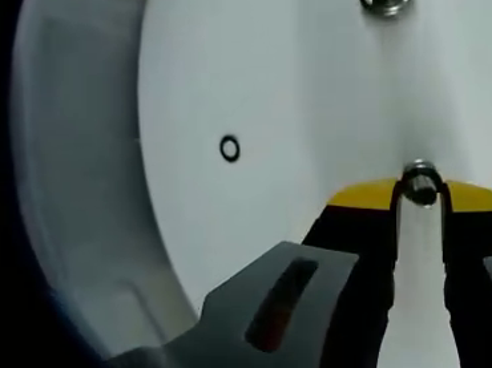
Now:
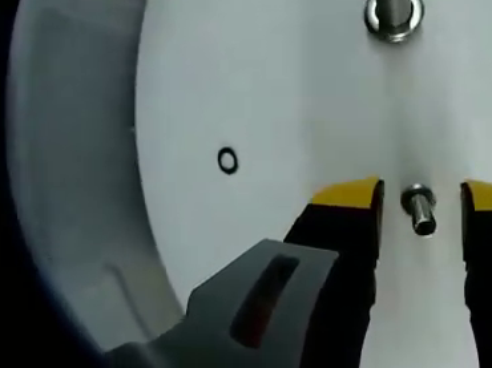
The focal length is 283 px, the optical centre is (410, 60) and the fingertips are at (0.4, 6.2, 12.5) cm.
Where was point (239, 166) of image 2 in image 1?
[242, 153]
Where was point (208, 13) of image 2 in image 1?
[206, 7]
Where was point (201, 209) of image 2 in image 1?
[207, 201]
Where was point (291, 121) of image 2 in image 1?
[290, 104]
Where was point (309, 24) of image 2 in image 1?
[304, 8]
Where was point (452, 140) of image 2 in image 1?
[453, 114]
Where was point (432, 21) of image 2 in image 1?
out of view
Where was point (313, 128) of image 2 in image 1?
[312, 109]
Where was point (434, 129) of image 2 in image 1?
[432, 105]
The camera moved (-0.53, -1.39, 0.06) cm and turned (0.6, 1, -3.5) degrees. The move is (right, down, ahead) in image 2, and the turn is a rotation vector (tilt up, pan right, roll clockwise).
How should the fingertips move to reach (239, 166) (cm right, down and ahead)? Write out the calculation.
Same point in image 1: (242, 153)
Lens distortion: too large to triangulate
Depth by eye: about 15.4 cm
Right of the camera: about -11.4 cm
Down from the camera: about 7.1 cm
From the fingertips = (right, down, depth) - fingertips = (-11.4, 7.1, 15.4) - (0.4, 6.2, 12.5) = (-11.8, 0.9, 2.9) cm
Between the fingers? no
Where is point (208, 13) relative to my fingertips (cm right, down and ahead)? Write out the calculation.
Same point in image 1: (206, 7)
Lens distortion: too large to triangulate
Depth by eye: about 18.4 cm
Right of the camera: about -16.4 cm
Down from the camera: about -3.8 cm
From the fingertips = (right, down, depth) - fingertips = (-16.4, -3.8, 18.4) - (0.4, 6.2, 12.5) = (-16.8, -10.0, 5.9) cm
Between the fingers? no
